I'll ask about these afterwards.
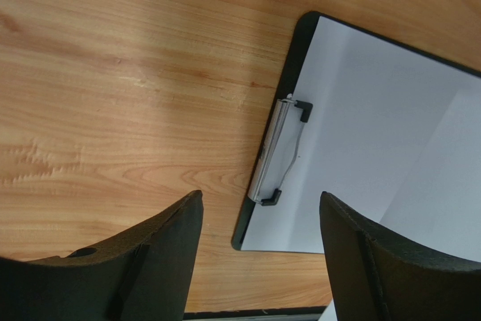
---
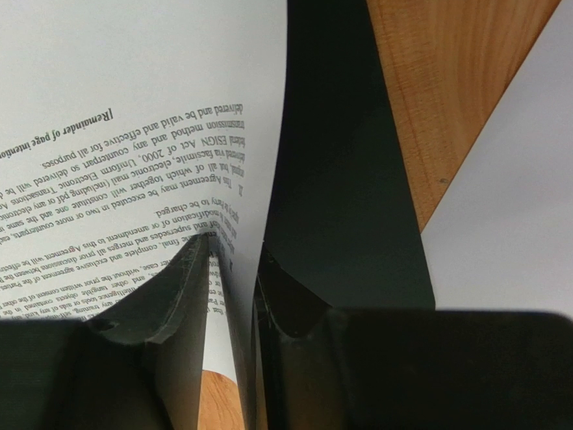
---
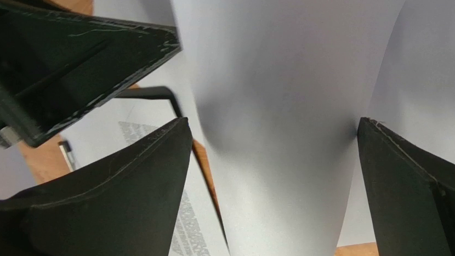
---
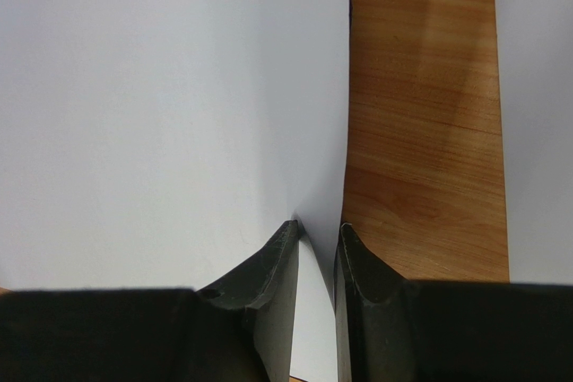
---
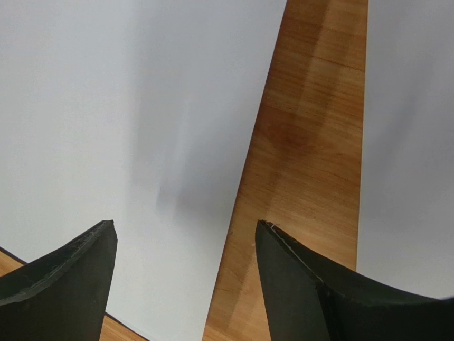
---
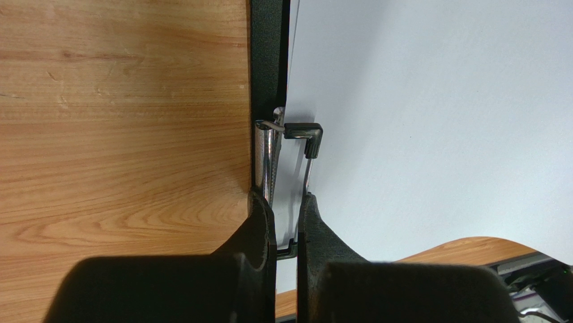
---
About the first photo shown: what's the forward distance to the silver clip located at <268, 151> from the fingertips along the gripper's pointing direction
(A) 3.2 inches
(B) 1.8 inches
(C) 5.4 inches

A

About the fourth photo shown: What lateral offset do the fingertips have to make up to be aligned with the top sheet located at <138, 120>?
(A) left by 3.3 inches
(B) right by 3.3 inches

A

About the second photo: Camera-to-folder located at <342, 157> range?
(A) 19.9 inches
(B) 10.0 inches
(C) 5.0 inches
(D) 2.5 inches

C

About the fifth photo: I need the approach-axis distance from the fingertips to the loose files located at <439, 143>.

0.6 inches

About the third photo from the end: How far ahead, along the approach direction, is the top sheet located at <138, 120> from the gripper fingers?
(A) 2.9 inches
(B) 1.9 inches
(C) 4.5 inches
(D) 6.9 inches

B

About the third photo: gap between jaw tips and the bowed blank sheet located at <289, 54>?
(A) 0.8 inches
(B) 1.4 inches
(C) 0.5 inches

B

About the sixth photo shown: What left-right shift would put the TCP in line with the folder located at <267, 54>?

Left by 0.3 inches

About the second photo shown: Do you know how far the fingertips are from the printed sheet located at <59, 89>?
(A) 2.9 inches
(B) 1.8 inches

A

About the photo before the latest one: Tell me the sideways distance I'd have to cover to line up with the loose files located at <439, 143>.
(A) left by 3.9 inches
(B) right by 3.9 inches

B

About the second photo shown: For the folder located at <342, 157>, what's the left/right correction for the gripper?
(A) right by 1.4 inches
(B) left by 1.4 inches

A

